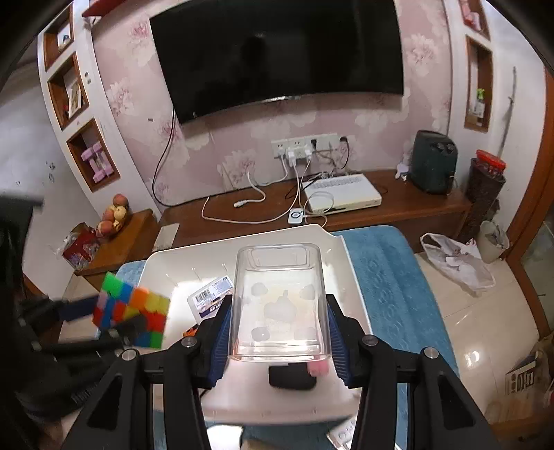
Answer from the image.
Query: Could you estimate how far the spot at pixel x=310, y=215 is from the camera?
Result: about 888 mm
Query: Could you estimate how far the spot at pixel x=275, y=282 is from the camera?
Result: about 115 mm
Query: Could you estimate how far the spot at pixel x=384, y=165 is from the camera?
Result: about 1087 mm
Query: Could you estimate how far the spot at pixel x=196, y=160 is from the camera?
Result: about 999 mm
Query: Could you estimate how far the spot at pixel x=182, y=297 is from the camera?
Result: about 356 mm
